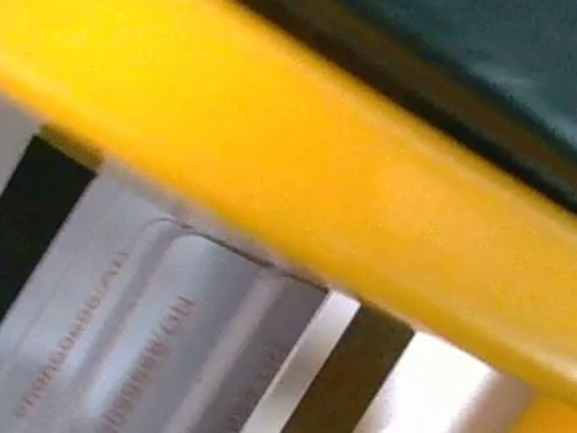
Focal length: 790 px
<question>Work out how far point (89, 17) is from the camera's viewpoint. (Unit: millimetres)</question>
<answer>40</answer>
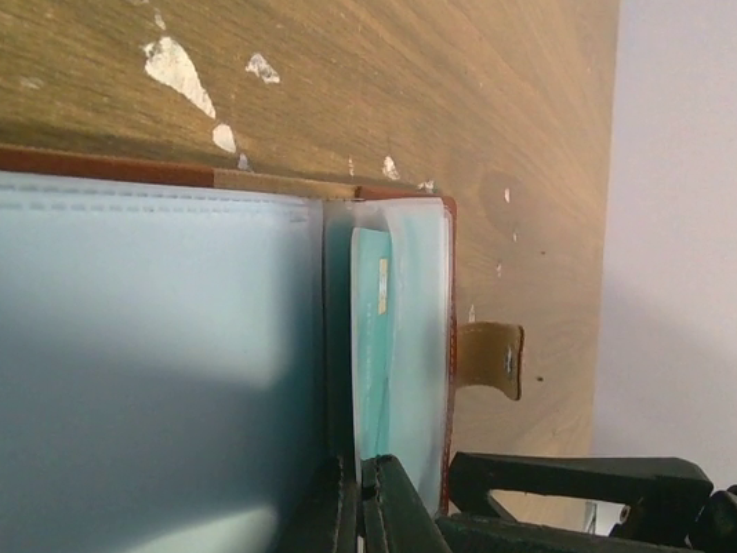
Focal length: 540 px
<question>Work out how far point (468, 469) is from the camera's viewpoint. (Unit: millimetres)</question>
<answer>174</answer>
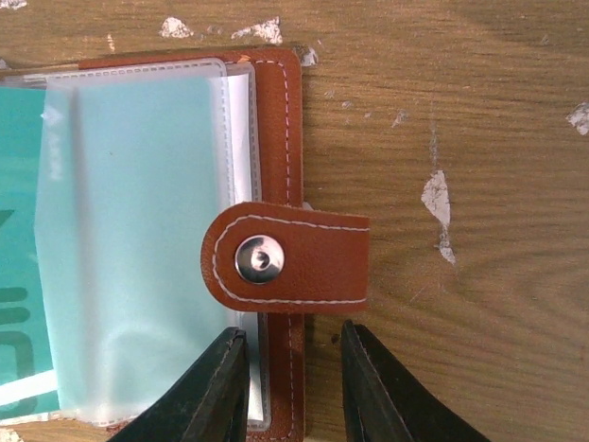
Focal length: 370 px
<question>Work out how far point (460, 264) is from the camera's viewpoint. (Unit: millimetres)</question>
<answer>91</answer>
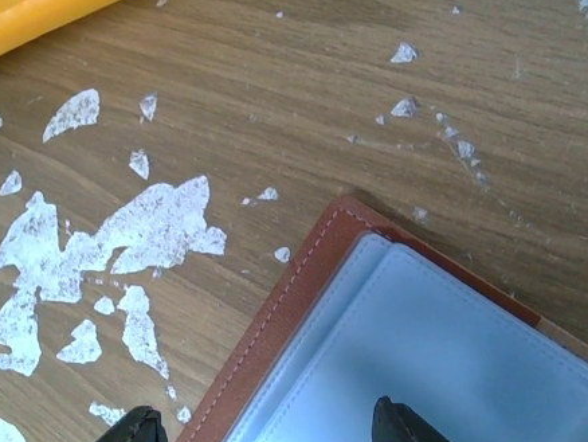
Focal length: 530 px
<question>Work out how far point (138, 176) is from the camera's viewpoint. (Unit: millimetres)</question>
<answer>170</answer>
